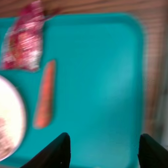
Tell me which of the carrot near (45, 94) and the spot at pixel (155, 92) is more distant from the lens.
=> carrot near (45, 94)
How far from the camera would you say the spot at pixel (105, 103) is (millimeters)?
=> 293
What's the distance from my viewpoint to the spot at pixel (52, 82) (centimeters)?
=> 31.8
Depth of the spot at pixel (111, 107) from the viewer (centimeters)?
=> 29.0
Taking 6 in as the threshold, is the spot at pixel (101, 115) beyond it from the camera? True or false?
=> True.
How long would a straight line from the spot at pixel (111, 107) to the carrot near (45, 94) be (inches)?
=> 5.0
